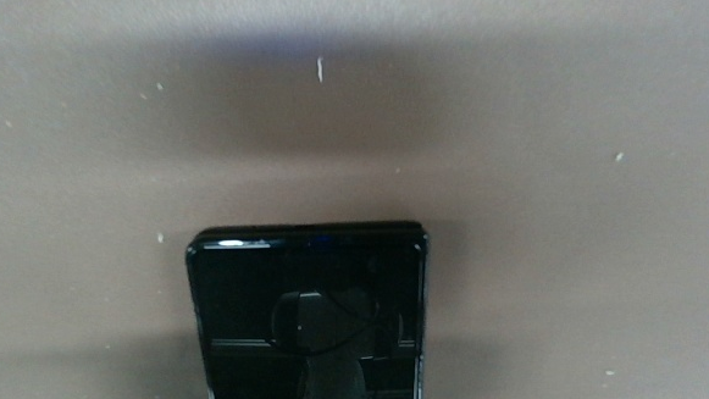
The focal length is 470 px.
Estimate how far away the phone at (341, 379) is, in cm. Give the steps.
Actual span ≈ 6.9 cm
Endpoints: (208, 379), (420, 379)
Span in pixels = 420 - 208 = 212 px
Distance = focal length × actual span / span in pixels = 470 × 6.9 / 212 = 15.3 cm
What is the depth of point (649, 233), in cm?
14.7
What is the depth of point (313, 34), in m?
0.122
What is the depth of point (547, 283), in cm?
15.4
